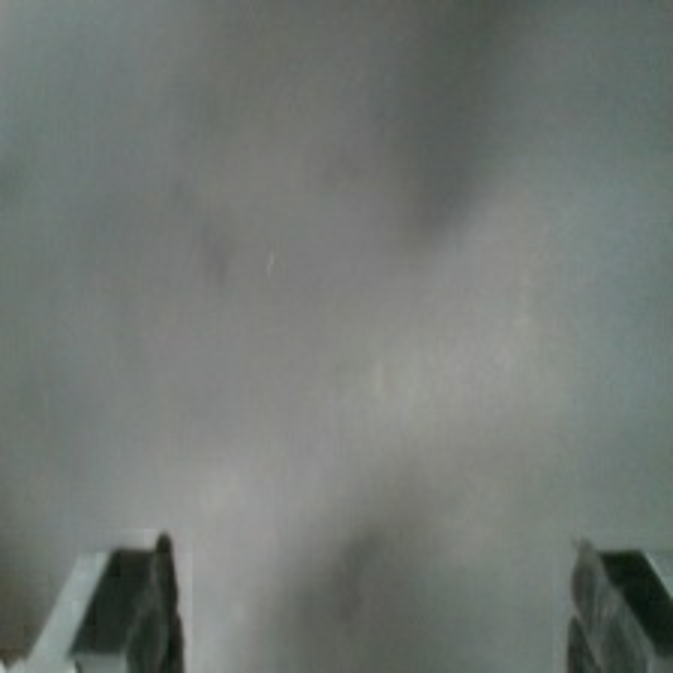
the spot at pixel 328,620 distance from viewpoint:
14.1 cm
the spot at pixel 235,202 distance from viewpoint:
10.7 cm
the spot at pixel 527,614 distance from viewpoint:
14.5 cm
the spot at pixel 10,368 distance from viewpoint:
11.5 cm
